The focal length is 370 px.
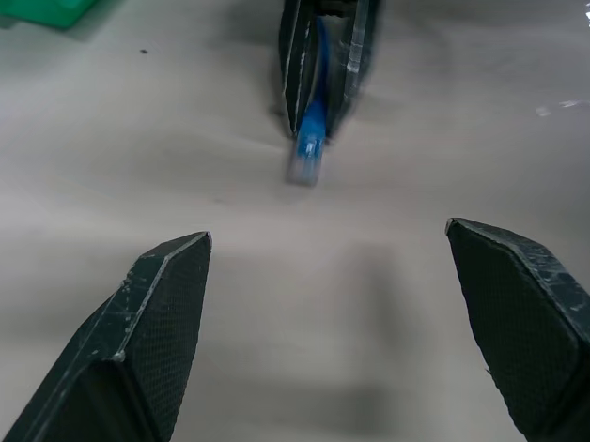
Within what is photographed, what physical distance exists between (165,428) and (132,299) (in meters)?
0.025

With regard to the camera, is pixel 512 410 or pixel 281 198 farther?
pixel 281 198

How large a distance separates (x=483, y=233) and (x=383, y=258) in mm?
46

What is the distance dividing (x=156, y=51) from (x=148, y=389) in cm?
17.4

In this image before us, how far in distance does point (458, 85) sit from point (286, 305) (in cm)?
12.6

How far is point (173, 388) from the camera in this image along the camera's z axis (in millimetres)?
71

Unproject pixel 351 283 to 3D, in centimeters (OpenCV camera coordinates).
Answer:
(1.9, 2.1, 12.4)

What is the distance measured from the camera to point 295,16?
0.153 metres

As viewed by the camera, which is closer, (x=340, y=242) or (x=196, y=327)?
(x=196, y=327)

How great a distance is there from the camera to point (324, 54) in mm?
165

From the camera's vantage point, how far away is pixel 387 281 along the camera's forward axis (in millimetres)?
123

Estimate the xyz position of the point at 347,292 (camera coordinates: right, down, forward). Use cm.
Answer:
(1.7, 2.4, 12.3)

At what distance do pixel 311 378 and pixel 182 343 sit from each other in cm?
4.7

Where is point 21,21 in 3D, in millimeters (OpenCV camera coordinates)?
(-153, -112, 207)

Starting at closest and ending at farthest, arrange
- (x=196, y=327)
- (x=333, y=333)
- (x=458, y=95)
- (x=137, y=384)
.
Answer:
(x=137, y=384), (x=196, y=327), (x=333, y=333), (x=458, y=95)

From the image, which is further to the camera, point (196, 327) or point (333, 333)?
point (333, 333)

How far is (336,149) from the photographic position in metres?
0.151

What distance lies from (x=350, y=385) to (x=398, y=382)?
0.53 inches

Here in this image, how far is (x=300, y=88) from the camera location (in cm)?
15.5

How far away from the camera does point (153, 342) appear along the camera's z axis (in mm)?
65

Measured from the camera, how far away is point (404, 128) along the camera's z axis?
0.155m

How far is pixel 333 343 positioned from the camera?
114mm

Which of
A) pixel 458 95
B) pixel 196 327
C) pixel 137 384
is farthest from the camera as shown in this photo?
pixel 458 95
